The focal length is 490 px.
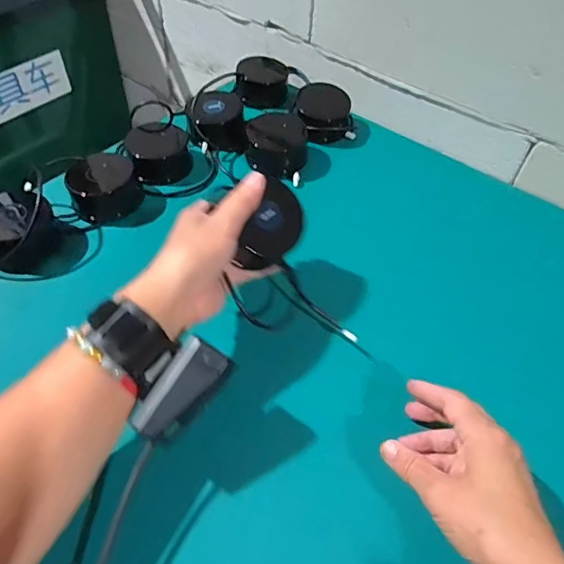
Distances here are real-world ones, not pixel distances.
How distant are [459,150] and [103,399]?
1.652 feet

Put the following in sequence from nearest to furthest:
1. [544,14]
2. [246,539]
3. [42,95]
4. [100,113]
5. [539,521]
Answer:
[539,521]
[246,539]
[544,14]
[42,95]
[100,113]

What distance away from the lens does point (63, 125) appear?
3.891 ft

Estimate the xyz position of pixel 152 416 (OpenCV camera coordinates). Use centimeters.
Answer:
(-8.1, 8.3, 30.6)

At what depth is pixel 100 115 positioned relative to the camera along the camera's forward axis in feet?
3.949

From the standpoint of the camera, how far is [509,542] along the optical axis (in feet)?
0.851

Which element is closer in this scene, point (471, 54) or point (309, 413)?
point (309, 413)

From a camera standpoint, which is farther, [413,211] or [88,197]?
[413,211]

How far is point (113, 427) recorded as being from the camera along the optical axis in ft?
1.016

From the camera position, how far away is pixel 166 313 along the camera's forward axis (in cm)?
32.5

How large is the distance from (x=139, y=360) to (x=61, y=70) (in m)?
0.725

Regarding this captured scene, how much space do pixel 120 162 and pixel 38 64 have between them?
43.8 centimetres

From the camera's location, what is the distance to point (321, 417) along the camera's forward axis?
38.4 cm

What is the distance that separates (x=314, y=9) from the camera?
0.617 meters

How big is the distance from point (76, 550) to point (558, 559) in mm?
285

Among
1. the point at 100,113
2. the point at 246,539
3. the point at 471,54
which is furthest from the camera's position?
the point at 100,113

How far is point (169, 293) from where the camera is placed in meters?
0.326

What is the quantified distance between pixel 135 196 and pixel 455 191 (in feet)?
1.219

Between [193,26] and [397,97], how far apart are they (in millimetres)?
370

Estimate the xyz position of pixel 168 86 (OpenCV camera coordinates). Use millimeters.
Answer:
(-208, -358, 903)

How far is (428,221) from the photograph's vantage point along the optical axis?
573 millimetres

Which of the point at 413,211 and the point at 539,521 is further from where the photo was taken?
the point at 413,211

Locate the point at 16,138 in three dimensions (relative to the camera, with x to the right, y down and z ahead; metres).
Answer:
(-0.603, -0.326, 1.119)
